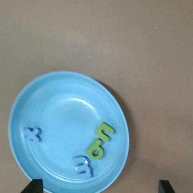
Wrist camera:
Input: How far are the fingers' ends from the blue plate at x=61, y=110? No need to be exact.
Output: Approximately 18 cm.
